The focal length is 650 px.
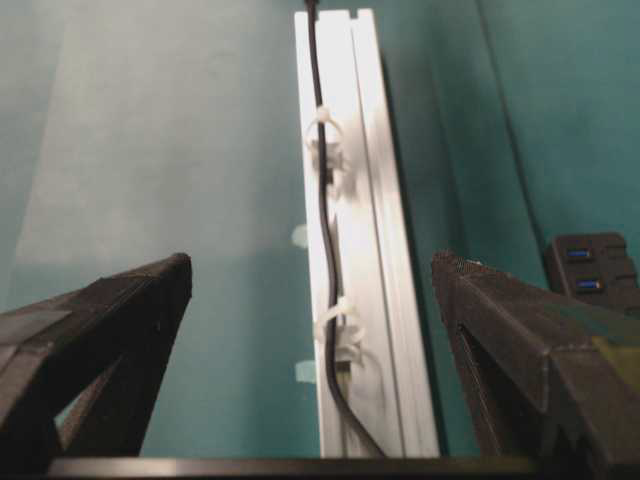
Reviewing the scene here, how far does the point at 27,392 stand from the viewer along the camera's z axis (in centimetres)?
7.7

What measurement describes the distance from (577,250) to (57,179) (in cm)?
34.9

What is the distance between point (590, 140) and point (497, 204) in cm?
9.3

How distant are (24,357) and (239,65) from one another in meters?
0.455

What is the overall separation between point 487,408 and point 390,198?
305 mm

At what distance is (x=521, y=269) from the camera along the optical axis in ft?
1.341

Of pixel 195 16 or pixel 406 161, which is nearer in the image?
pixel 406 161

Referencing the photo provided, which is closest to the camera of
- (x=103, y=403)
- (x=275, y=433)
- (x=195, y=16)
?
(x=103, y=403)

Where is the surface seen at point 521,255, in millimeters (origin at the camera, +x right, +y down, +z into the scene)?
(131, 3, 414)

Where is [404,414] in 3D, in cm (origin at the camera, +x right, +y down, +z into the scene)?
(4.6, 8.5, 33.6)

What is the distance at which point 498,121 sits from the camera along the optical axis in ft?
1.550

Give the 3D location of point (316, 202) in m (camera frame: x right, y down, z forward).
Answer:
(0.000, -0.031, 0.420)

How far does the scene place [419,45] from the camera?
51.4cm

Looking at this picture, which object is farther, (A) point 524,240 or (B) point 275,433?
(A) point 524,240

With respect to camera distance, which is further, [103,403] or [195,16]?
[195,16]

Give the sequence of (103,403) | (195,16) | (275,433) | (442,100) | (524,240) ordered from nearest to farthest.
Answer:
(103,403), (275,433), (524,240), (442,100), (195,16)

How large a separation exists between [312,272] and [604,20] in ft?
1.106

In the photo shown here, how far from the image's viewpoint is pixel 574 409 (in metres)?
0.077

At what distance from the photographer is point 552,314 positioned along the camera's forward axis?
10.1cm

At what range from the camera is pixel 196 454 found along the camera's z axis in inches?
13.99

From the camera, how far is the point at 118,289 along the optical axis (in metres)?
0.116

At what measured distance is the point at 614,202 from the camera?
17.15 inches

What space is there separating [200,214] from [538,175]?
233 millimetres
